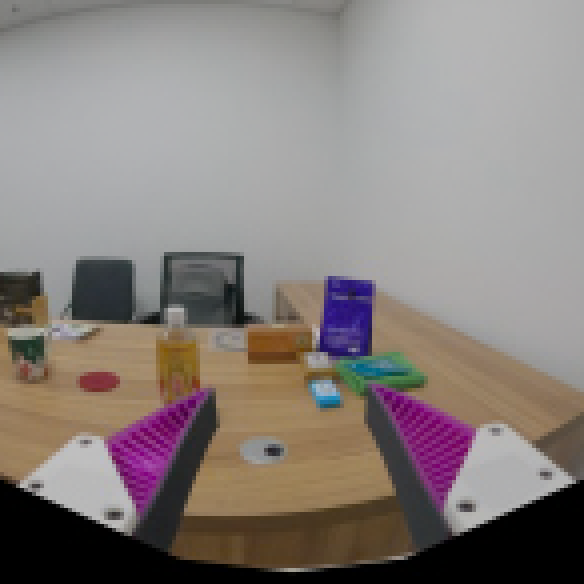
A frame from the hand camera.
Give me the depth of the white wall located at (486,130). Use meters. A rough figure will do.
0.84

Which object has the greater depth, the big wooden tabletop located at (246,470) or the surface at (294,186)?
surface at (294,186)

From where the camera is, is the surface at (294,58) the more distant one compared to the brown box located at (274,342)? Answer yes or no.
yes

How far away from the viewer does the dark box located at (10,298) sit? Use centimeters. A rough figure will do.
76

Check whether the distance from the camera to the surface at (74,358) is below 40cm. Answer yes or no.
no

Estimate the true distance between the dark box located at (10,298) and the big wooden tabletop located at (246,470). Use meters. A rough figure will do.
0.85

